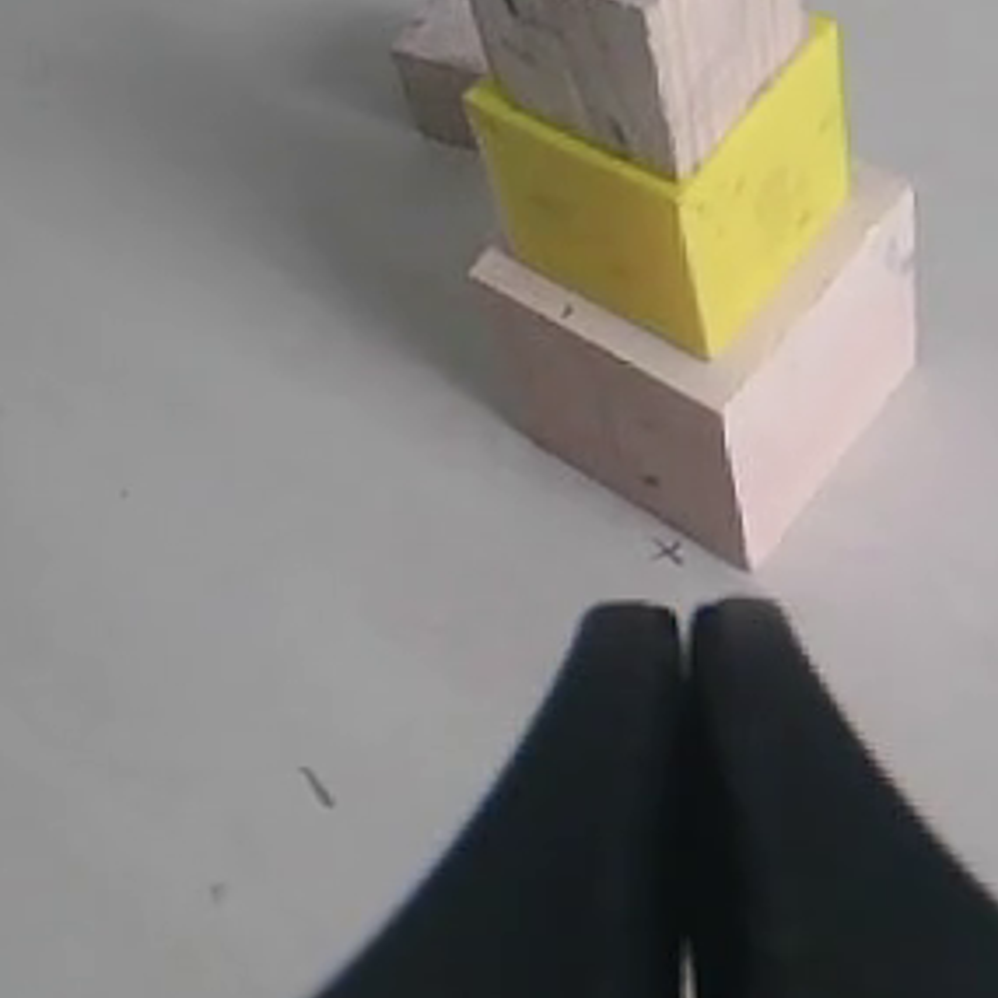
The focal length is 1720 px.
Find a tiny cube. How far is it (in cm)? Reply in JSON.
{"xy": [432, 57], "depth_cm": 53.5}
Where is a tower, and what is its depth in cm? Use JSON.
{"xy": [688, 215], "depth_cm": 36.1}
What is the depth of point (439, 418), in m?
0.499
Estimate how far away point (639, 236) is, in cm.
37.7
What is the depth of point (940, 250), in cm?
51.1
